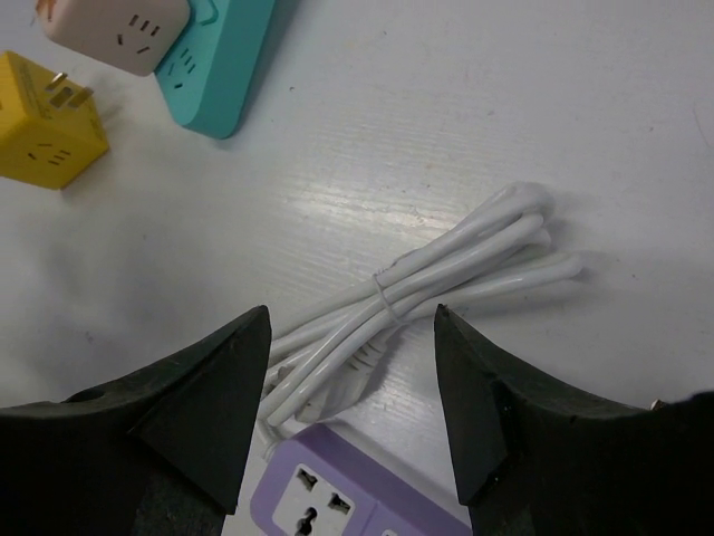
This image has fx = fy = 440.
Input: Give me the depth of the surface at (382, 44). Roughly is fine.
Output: ~25 cm
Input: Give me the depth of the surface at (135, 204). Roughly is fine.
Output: ~31 cm
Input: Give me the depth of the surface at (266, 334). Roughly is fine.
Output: ~14 cm
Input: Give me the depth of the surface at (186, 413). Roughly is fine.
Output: ~8 cm
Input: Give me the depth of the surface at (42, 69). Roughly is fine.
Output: ~30 cm
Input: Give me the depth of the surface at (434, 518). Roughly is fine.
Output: ~20 cm
